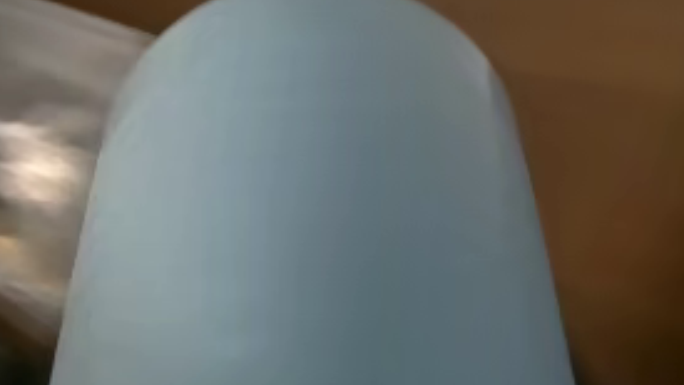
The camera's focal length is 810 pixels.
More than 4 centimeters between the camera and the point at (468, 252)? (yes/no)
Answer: yes
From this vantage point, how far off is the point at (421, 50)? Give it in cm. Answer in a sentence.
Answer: The distance from the camera to the point at (421, 50) is 10.5 centimeters.
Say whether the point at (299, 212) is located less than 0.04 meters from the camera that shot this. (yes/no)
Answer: no
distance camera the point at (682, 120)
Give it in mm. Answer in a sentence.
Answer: Looking through the camera, the point at (682, 120) is about 468 millimeters away.
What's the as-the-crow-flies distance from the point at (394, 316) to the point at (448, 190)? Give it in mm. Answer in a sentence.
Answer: Taking depth into account, the point at (394, 316) and the point at (448, 190) are 20 millimeters apart.
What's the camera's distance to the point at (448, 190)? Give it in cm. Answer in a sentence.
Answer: Relative to the camera, the point at (448, 190) sits at a depth of 9.1 centimeters.
